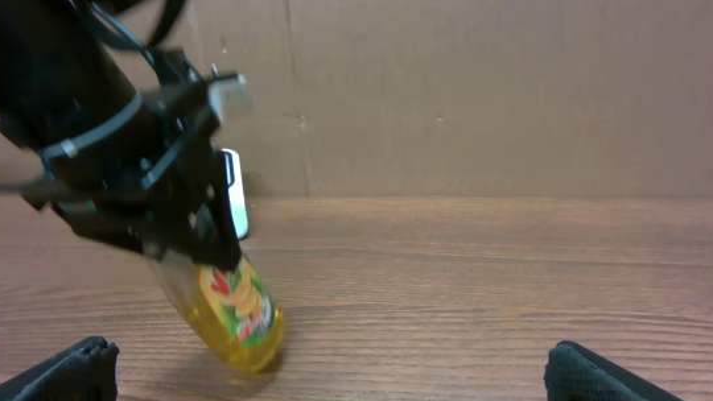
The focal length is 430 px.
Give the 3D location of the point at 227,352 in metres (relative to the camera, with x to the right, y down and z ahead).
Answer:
(-0.091, 0.108, 0.298)

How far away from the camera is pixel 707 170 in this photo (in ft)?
1.832

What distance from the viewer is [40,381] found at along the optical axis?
69 millimetres

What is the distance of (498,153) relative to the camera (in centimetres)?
59.1

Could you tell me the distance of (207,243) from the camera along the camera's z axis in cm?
25.5

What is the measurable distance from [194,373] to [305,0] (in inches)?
17.84

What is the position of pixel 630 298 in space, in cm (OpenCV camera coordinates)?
(25.0, 9.0, 39.7)

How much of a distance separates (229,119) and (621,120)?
1.742 ft

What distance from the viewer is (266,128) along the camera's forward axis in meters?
0.629

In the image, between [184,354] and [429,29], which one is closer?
[184,354]

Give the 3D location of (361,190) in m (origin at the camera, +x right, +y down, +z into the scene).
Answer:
(0.006, -0.015, 0.648)

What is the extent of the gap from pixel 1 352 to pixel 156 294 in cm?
13.7

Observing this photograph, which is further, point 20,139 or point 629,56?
point 629,56

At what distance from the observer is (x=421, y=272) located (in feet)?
1.495

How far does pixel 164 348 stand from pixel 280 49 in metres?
0.401

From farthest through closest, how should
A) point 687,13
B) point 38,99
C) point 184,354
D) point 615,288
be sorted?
1. point 687,13
2. point 615,288
3. point 184,354
4. point 38,99

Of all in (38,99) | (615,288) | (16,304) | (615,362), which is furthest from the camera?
(16,304)

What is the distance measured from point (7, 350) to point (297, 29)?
47.5cm

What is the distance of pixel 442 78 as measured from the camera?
562mm

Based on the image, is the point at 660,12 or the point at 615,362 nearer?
the point at 615,362

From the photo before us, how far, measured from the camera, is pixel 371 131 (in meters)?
0.606

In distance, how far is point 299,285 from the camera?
1.461 feet

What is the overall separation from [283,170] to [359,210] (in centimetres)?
14.1
